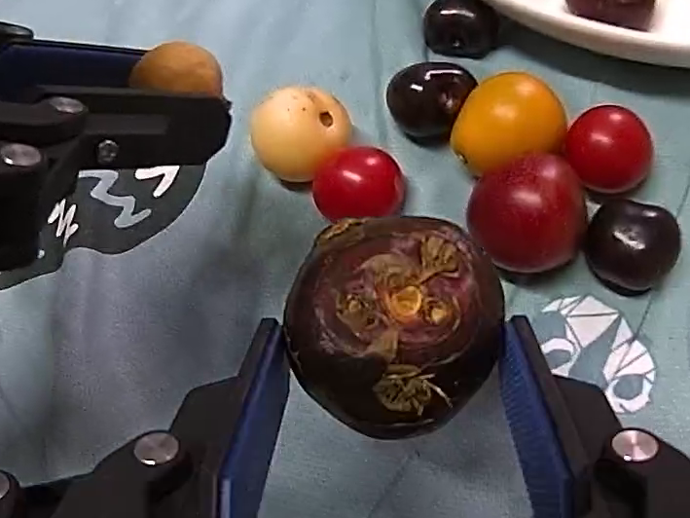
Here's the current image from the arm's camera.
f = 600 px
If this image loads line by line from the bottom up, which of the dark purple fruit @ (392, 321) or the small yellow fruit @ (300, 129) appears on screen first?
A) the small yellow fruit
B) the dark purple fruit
B)
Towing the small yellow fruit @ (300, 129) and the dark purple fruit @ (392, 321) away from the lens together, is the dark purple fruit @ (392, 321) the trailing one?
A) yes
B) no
A)
